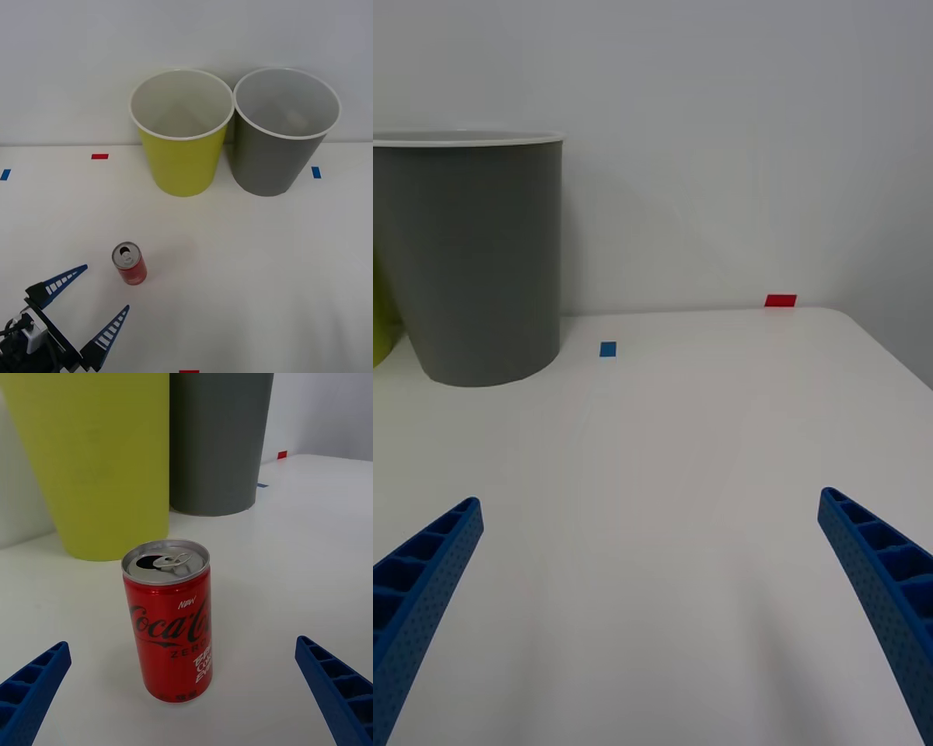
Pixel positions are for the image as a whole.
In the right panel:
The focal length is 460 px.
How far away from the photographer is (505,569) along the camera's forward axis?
0.994ft

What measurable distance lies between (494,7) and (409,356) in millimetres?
398

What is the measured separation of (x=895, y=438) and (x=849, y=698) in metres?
0.23

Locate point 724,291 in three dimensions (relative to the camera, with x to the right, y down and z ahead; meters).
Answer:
(0.107, -0.119, 0.646)

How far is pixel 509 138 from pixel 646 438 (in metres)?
0.37

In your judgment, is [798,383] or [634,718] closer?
[634,718]

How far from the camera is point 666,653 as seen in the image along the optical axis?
0.25 meters

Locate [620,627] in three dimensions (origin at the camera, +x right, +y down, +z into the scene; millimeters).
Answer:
(-16, 145, 263)

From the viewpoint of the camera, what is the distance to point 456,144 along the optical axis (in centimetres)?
36.0

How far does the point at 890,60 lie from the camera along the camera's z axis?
1.603 feet

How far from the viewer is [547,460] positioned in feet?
1.29

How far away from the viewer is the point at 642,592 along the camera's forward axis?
0.922 ft

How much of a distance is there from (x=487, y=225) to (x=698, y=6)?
1.043 ft

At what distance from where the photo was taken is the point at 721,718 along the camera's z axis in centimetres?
22.1

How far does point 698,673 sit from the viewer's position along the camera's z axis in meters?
0.24

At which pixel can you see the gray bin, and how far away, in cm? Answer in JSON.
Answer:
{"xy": [472, 256], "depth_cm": 41.8}

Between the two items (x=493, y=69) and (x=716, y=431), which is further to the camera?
(x=493, y=69)
